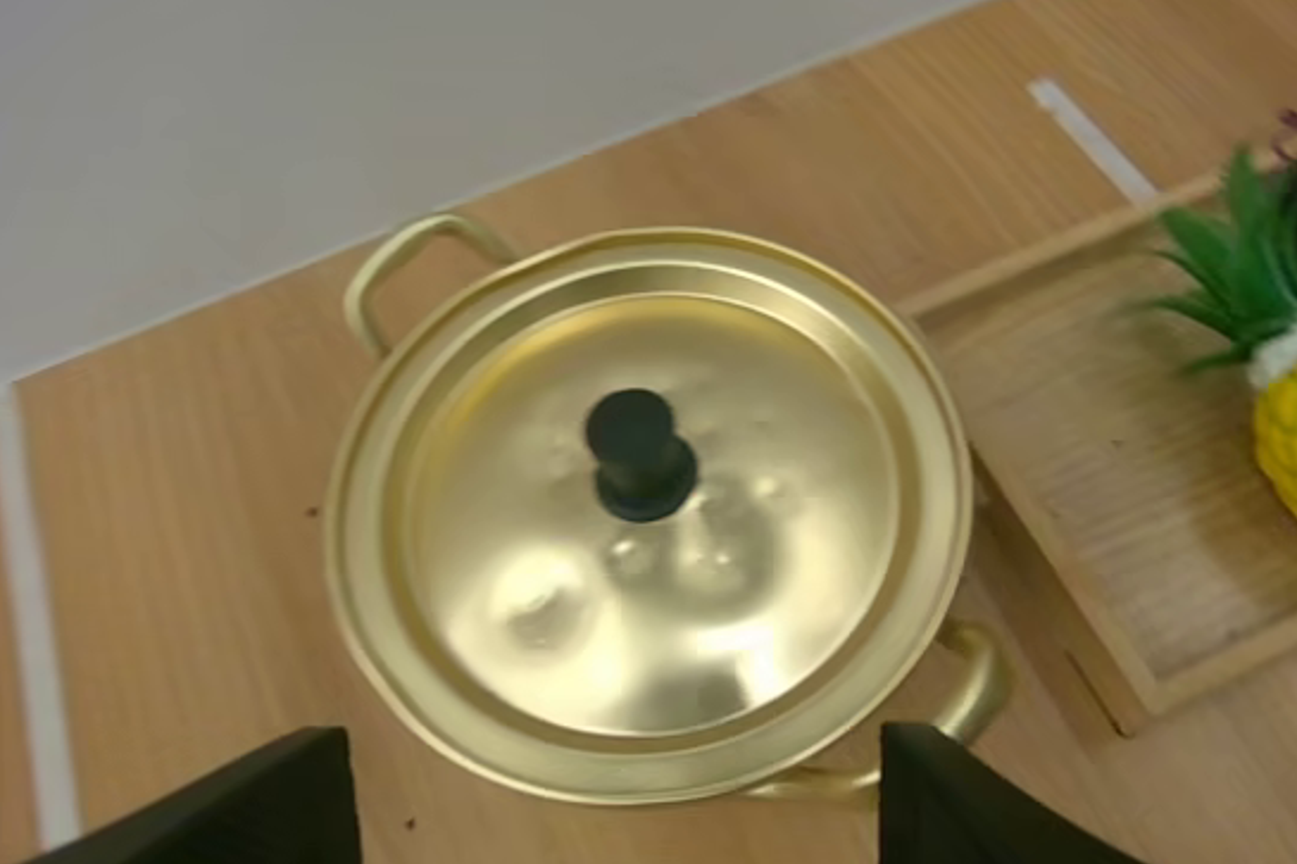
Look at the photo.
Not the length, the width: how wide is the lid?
16.8 centimeters.
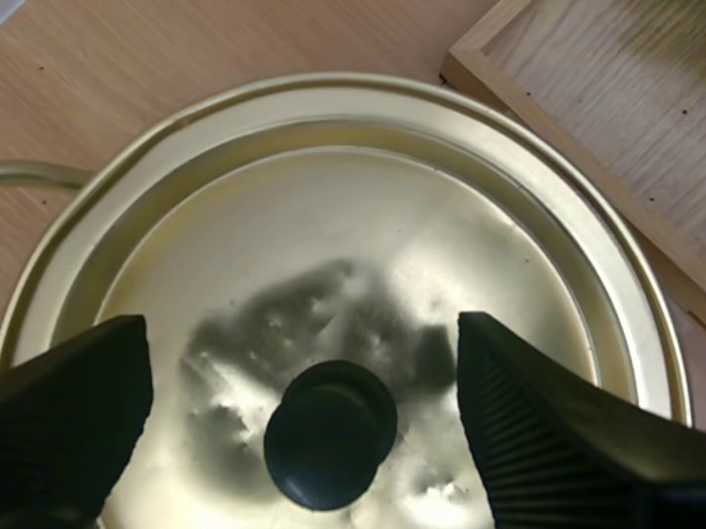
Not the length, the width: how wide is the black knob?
2.3 centimeters.
